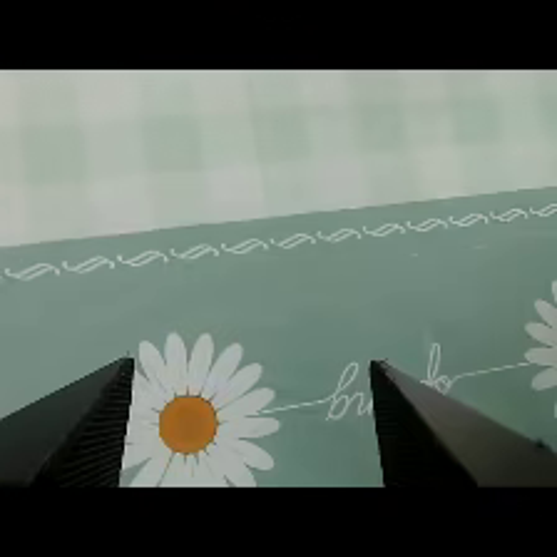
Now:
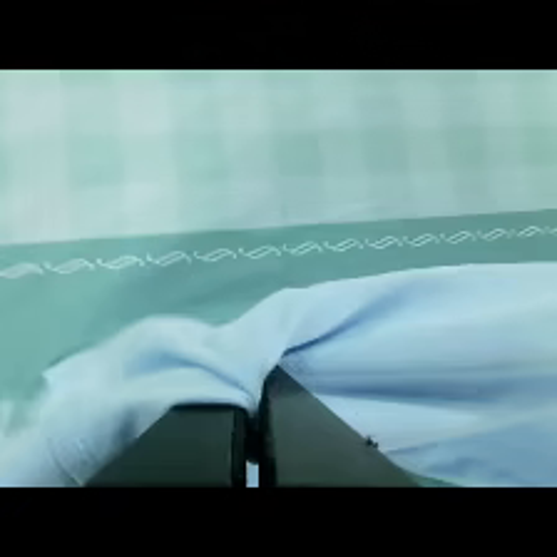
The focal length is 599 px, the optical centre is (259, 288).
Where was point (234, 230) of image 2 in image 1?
[214, 224]
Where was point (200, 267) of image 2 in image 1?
[179, 267]
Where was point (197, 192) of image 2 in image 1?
[171, 185]
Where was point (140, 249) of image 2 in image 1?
[109, 250]
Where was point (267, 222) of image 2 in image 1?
[250, 214]
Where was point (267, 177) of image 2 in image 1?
[248, 165]
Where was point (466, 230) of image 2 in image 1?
[476, 211]
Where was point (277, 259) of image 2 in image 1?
[265, 254]
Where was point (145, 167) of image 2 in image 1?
[112, 161]
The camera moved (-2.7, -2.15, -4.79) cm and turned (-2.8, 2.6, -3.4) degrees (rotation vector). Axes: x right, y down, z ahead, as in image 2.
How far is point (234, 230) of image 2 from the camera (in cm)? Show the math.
In image 1: (214, 224)
Lens distortion: small
Corrected for the turn = (214, 224) rotated by (2.8, -2.6, 3.4) degrees = (191, 190)
Shift in x = 191 - 234 = -43 px
Pixels from centre = 191 - 259 = -68 px
Depth = (focal length * move right - pixels from centre * move ahead) / shift = (599 * (-2.7) - (-68) * (-4.79)) / (-43) = (-1617.3 - 325.72) / (-43) = -1943.02 / (-43) = 45.2 cm
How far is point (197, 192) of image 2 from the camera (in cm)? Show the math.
In image 1: (171, 185)
Lens distortion: small
Corrected for the turn = (171, 185) rotated by (2.8, -2.6, 3.4) degrees = (149, 148)
Shift in x = 149 - 197 = -48 px
Pixels from centre = 149 - 259 = -110 px
Depth = (focal length * move right - pixels from centre * move ahead) / shift = (599 * (-2.7) - (-110) * (-4.79)) / (-48) = (-1617.3 - 526.9) / (-48) = -2144.2 / (-48) = 44.7 cm
